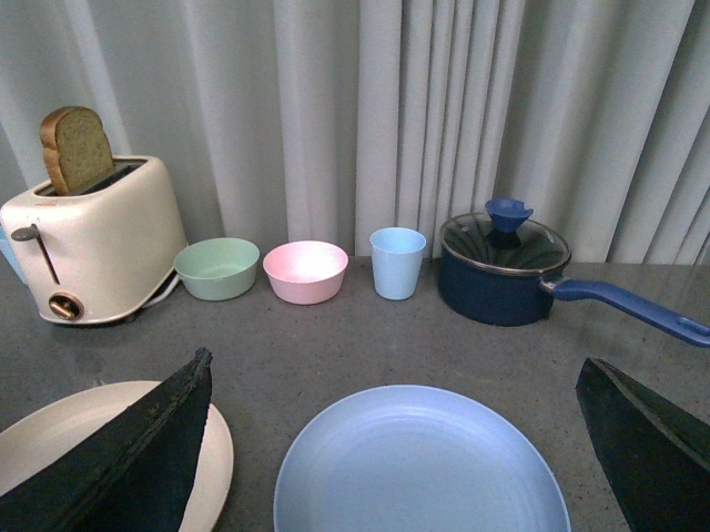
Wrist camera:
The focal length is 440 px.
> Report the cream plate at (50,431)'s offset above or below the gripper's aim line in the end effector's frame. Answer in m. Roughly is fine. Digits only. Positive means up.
-0.25
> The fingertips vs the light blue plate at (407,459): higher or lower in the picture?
higher
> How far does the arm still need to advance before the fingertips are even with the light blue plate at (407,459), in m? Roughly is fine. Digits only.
0.18
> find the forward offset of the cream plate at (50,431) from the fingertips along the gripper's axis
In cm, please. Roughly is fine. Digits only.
19
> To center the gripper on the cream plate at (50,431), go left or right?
left
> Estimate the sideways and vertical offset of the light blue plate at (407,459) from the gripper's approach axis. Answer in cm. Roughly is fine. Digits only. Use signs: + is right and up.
4, -27
